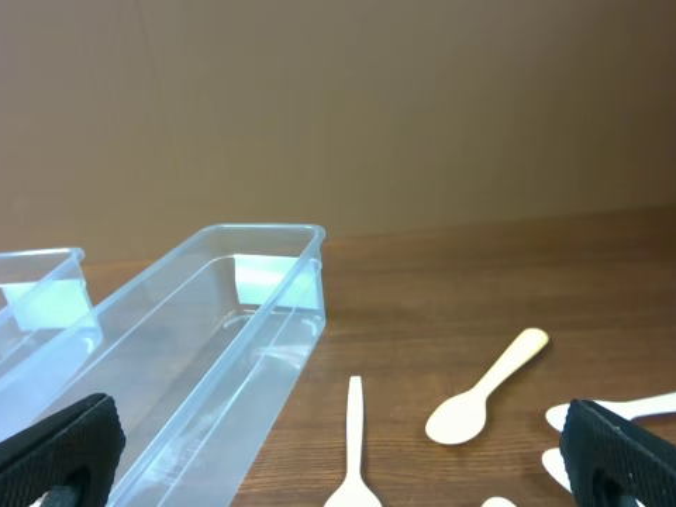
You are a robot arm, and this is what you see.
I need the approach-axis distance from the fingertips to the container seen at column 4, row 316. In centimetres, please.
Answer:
22.9 centimetres.
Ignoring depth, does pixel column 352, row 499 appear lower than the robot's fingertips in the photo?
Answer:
Yes.
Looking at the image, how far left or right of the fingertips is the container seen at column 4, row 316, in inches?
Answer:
10.5 inches left.
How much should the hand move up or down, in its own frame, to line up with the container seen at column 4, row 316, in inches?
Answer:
4.8 inches down.
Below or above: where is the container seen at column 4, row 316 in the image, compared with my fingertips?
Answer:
Above.
